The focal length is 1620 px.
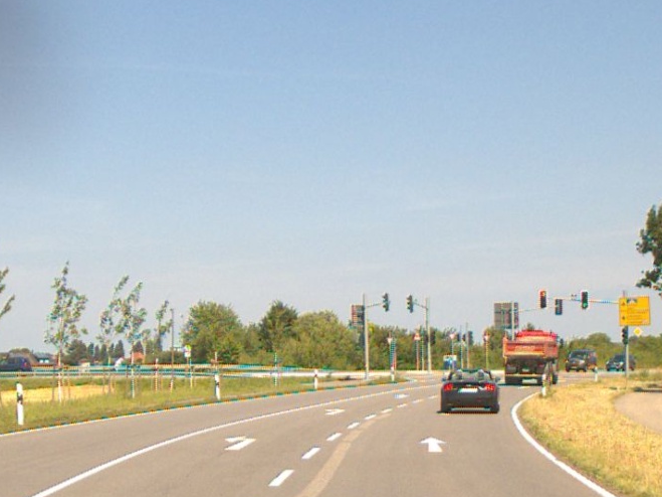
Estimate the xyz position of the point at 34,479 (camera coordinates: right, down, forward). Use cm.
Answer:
(-382, 282, 2064)

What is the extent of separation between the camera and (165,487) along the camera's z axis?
19.0 m

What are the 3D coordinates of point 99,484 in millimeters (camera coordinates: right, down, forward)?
(-2818, 2740, 19582)

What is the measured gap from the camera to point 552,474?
2182 centimetres

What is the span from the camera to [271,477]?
20.7m

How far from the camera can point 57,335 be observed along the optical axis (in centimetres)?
6995

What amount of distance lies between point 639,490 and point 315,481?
391cm

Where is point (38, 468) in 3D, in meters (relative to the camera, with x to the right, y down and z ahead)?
(-4.11, 2.94, 22.50)

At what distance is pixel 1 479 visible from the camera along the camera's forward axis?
2062cm

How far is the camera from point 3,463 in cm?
2354

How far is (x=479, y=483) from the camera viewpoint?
66.0 ft

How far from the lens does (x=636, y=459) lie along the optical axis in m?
23.6

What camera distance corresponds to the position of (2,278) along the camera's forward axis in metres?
60.7
